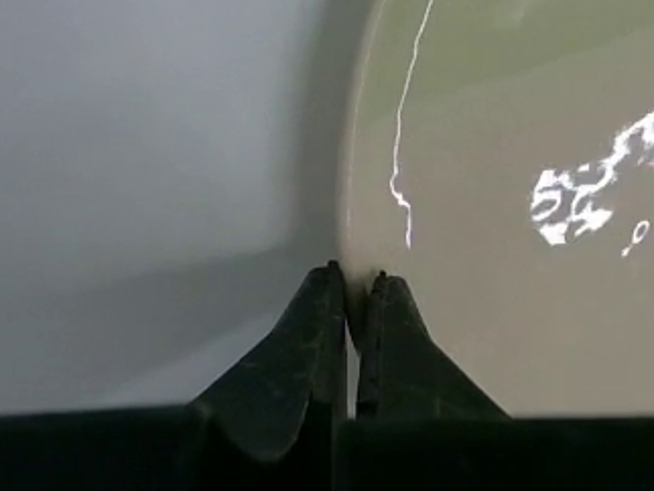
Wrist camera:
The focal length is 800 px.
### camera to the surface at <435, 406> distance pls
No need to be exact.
8cm

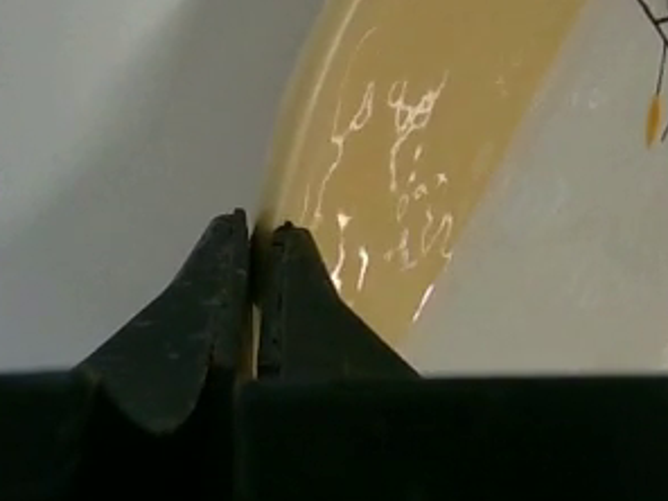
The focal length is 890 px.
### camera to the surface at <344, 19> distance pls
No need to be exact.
16cm

